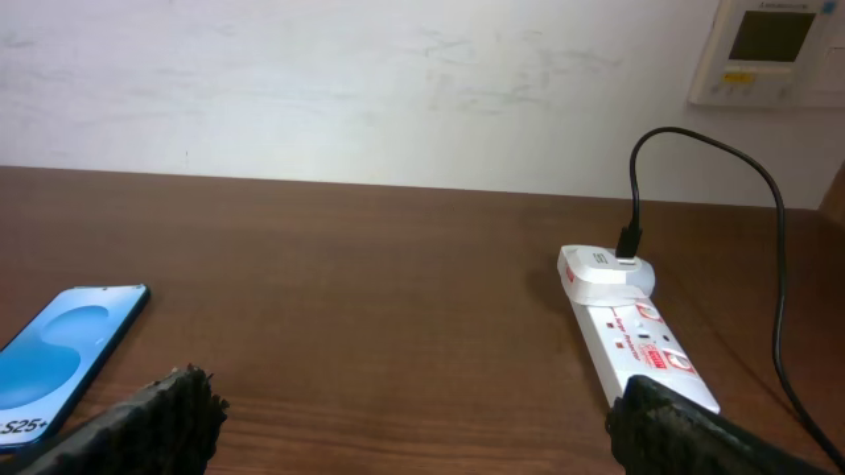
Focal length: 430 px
If the photo were rotated 180 degrees, which side of the white adapter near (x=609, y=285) would the phone be on, right or left? Return JSON.
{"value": "right"}
Trimming a strip off just one side edge, which side, right or left, would you crop to cut out the white adapter but keep the phone? Return JSON.
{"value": "right"}
